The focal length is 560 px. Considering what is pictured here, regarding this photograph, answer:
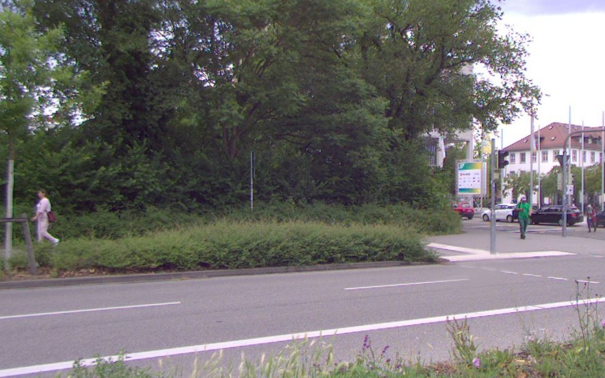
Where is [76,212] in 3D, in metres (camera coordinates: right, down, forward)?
(-7.27, 0.72, 18.59)

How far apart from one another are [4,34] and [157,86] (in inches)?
315

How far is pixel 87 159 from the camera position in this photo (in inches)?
722

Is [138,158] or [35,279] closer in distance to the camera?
[35,279]

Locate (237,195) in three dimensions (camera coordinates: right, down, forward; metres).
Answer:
(-2.37, 0.22, 20.87)

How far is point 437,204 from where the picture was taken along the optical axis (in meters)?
27.1

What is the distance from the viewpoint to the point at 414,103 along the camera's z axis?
2976 cm

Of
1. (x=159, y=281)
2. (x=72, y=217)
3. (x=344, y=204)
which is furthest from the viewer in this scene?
(x=344, y=204)

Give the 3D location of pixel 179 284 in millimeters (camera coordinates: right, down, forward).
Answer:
(-2192, 1647, 10216)

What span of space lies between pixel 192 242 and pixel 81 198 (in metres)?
7.99

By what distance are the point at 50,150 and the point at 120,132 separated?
3853 mm

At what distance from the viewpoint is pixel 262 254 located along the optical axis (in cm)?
1295

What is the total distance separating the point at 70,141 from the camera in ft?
63.3

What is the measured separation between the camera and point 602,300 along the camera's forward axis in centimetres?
813

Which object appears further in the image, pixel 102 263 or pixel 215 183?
pixel 215 183

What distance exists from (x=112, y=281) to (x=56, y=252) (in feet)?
5.68

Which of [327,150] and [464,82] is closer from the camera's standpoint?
[327,150]

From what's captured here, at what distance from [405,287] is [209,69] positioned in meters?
13.0

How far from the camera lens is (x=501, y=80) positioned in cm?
3174

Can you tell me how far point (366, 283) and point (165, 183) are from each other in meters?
11.5

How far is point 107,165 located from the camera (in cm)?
1828

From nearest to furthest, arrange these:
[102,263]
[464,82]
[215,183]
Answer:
[102,263]
[215,183]
[464,82]

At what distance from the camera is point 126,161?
20.1 m
